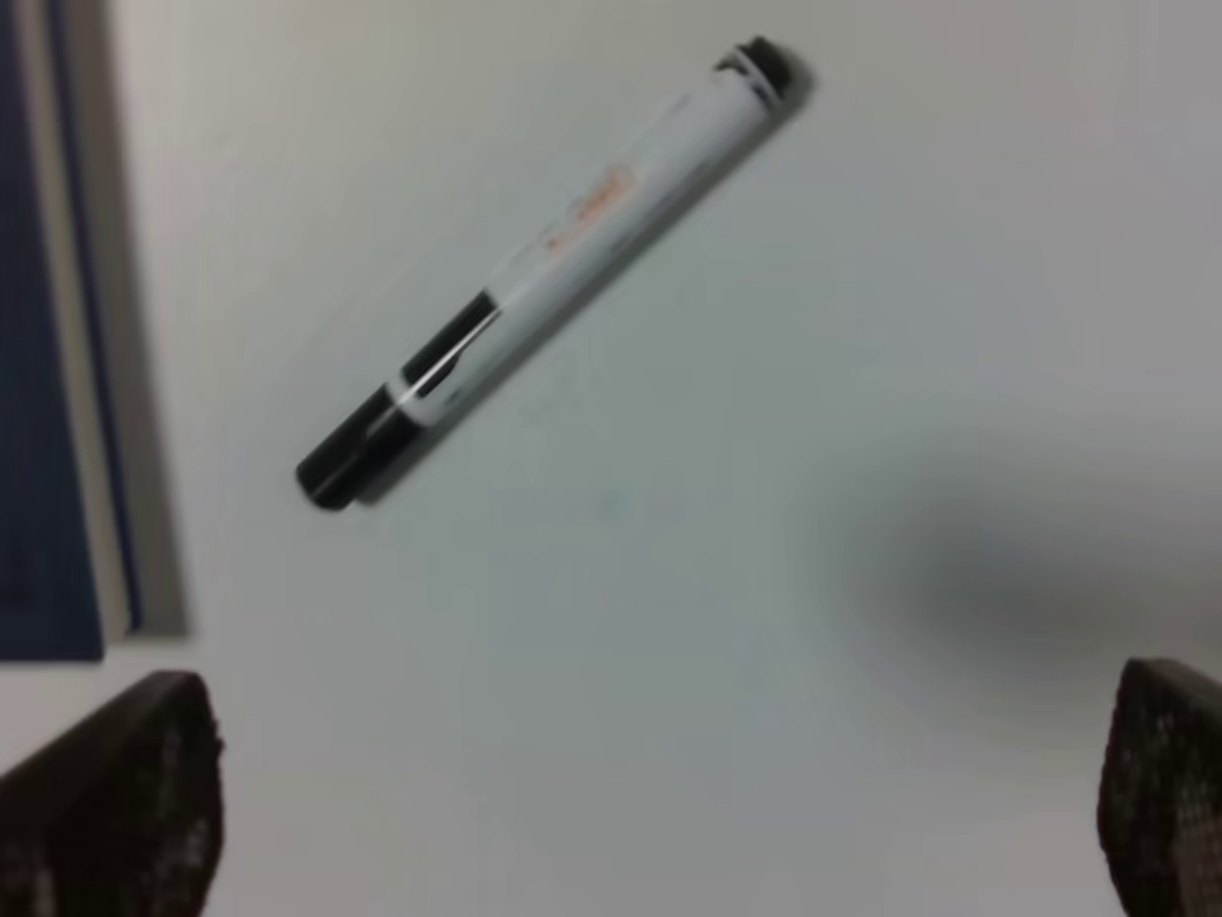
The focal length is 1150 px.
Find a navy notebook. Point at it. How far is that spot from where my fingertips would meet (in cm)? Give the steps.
Where the fingertips would meet: at (651, 761), depth ≈ 12.0 cm
Navy notebook: at (69, 591), depth ≈ 26.8 cm
Forward = object depth − fingertip depth = 26.8 − 12.0 = 14.8 cm
Right of the fingertips ≈ -12.9 cm
Down from the fingertips ≈ -0.2 cm
Straight-line distance = √(forward² + right² + down²) = √(14.8² + (-12.9)² + (-0.2)²) = 19.6 cm
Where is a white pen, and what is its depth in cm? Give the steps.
Location: (711, 123)
Edges: (306, 490), (783, 56)
Span in the image = √((783 − 306)² + (490 − 56)²) = 645 px
Real span ≈ 14.3 cm
Depth = focal length × real span ÷ span in the image = 1150 × 14.3 ÷ 645 = 25.5 cm
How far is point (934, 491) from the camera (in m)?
0.274
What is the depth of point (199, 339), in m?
0.272
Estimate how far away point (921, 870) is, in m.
0.296
